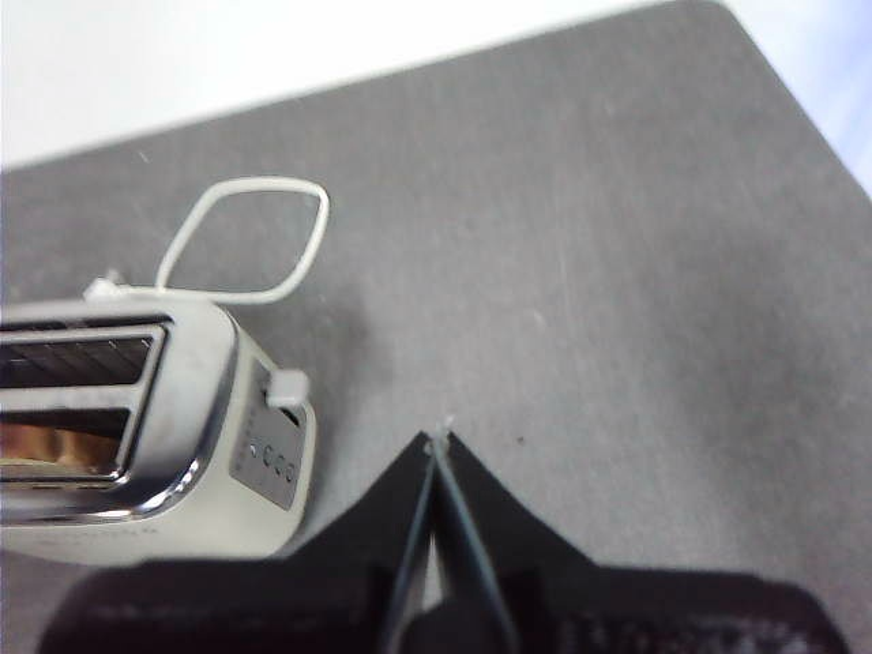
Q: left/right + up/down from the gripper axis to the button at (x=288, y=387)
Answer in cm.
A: left: 10.9, then down: 12.3
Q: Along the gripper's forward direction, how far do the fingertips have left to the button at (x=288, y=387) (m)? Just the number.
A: 0.267
